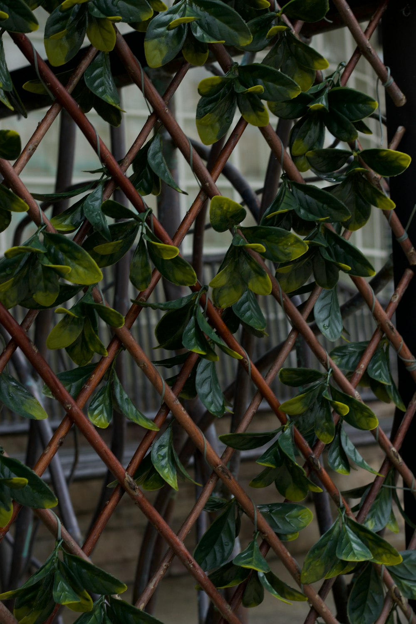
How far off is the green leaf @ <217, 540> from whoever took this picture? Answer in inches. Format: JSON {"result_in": 41.8}
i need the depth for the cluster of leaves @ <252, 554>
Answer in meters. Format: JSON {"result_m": 1.038}
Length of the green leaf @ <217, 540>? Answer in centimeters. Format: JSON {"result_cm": 8.5}
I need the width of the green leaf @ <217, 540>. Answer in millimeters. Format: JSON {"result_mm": 37}
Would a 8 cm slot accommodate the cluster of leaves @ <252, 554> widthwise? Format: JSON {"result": false}
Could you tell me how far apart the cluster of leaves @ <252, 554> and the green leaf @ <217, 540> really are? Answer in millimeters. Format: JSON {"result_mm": 47}
